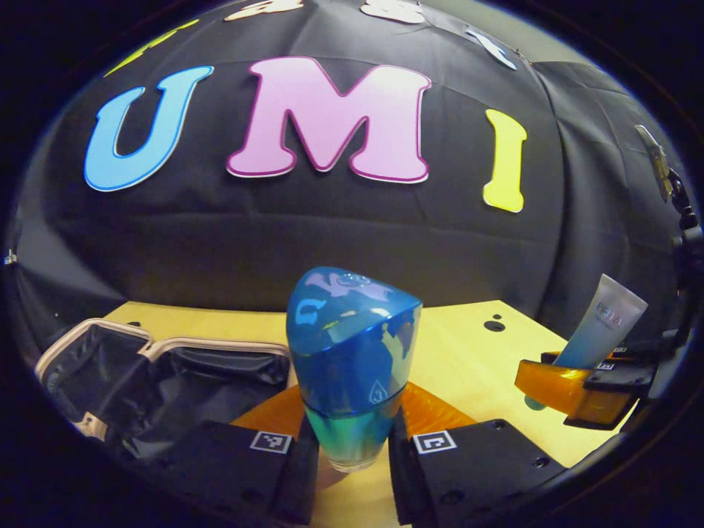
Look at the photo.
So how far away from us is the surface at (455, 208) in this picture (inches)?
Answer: 17.3 in.
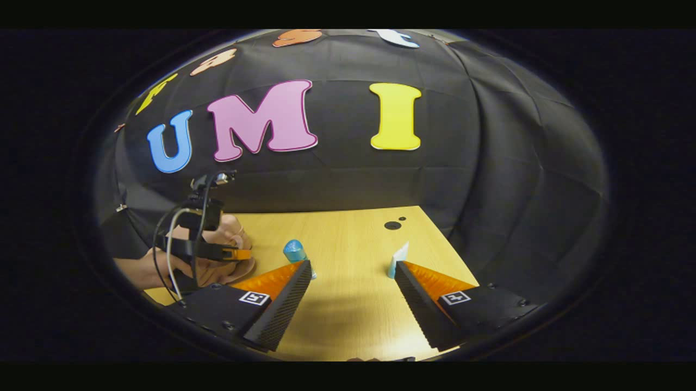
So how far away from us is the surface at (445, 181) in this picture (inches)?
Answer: 23.3 in.
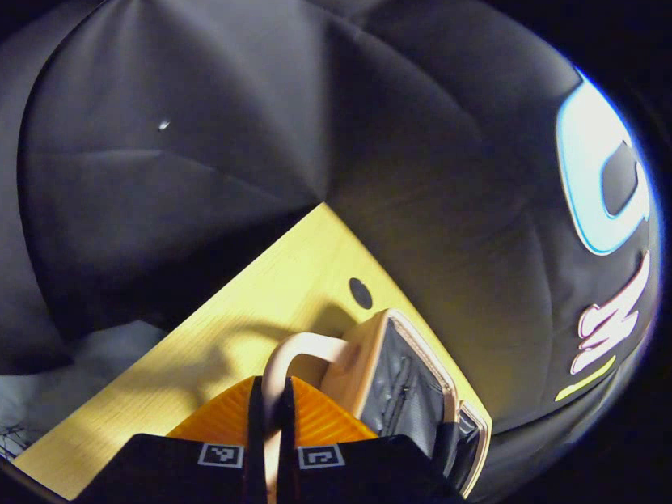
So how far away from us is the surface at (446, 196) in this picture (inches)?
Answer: 13.1 in.
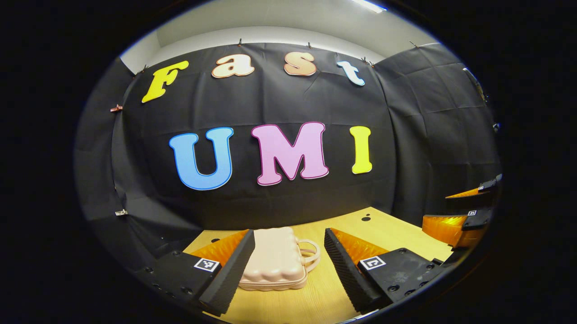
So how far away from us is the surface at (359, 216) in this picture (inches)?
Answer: 29.2 in.
